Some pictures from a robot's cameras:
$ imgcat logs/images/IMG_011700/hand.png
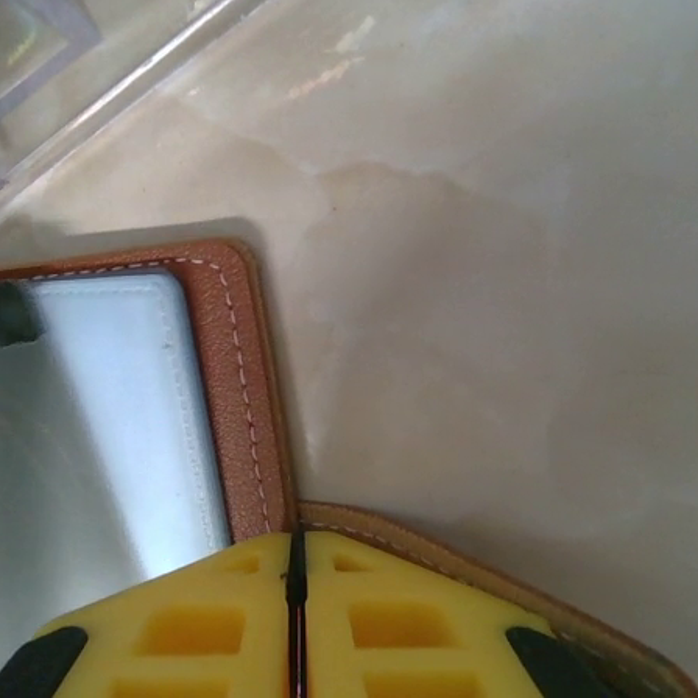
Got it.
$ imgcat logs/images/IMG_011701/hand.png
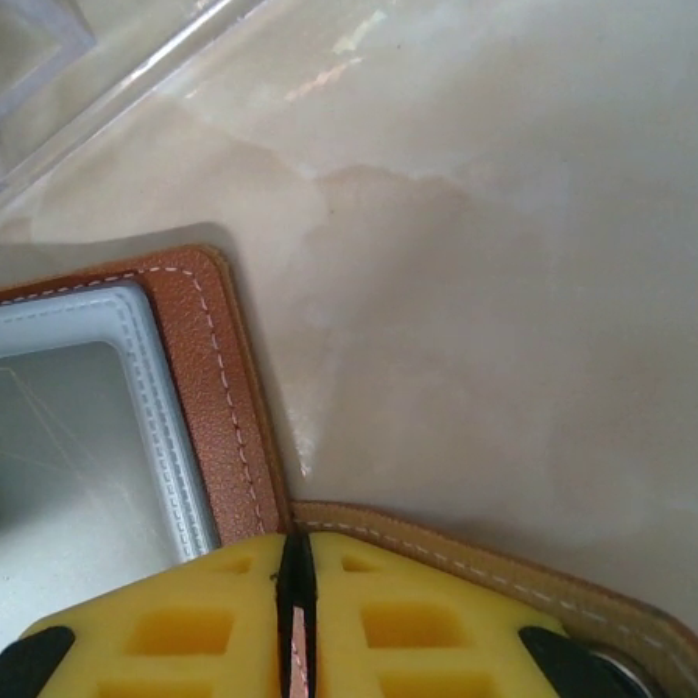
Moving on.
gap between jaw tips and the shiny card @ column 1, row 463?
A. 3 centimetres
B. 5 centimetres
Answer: B
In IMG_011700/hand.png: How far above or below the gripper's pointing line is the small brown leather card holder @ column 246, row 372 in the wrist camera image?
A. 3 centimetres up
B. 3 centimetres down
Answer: A
